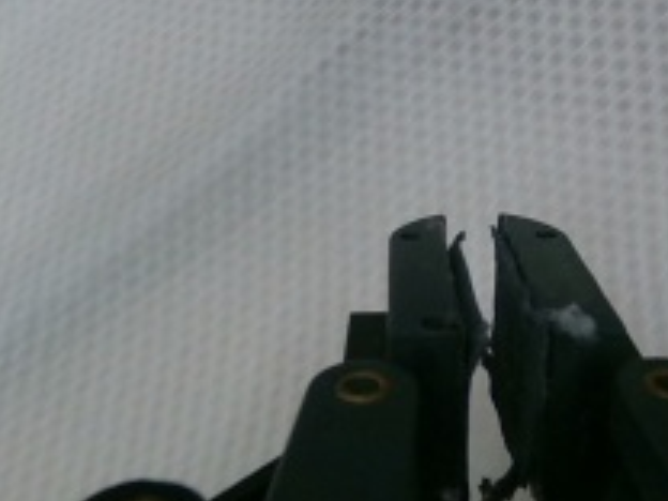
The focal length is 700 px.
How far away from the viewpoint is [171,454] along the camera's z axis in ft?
0.518

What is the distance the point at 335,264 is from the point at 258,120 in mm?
44

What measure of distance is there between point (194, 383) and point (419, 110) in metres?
0.084

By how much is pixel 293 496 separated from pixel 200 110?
0.141m

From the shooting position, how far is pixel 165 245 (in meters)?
0.174

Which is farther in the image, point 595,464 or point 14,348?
point 14,348

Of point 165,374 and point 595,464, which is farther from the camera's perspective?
point 165,374

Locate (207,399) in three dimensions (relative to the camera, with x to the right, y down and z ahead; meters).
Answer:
(-0.027, 0.033, 0.160)

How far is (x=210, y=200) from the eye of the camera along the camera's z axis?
175 millimetres

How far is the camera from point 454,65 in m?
0.173

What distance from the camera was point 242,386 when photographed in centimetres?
15.9

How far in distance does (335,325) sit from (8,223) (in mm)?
91

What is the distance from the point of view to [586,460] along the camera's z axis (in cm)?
7.8

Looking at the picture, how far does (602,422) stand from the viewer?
7.6cm

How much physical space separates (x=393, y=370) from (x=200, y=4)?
0.508 feet

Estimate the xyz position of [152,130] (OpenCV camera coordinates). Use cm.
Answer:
(-4.7, -3.2, 18.8)

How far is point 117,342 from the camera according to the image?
0.555 feet

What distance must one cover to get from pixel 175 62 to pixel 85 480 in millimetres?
107

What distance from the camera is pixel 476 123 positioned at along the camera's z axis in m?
0.167

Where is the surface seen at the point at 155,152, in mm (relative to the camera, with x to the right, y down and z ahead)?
(-45, -25, 184)
